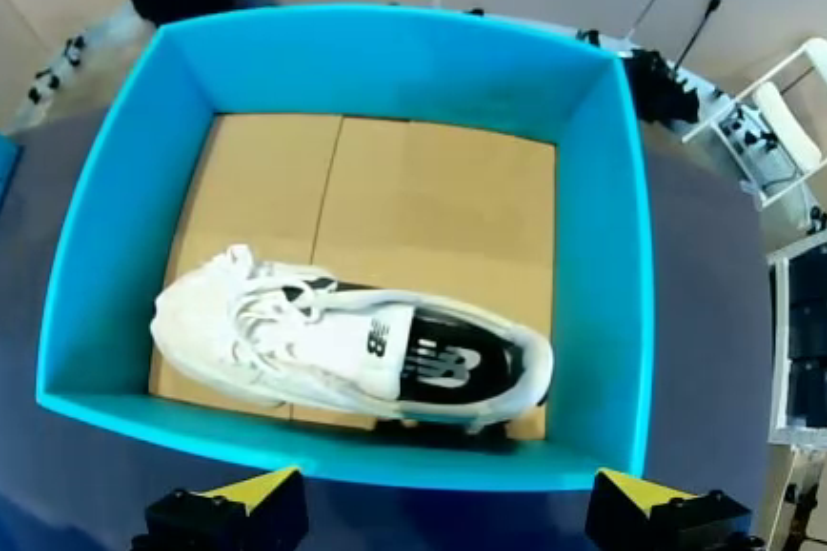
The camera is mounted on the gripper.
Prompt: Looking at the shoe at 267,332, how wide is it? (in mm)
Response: about 70 mm

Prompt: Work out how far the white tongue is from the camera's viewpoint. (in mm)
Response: about 217 mm

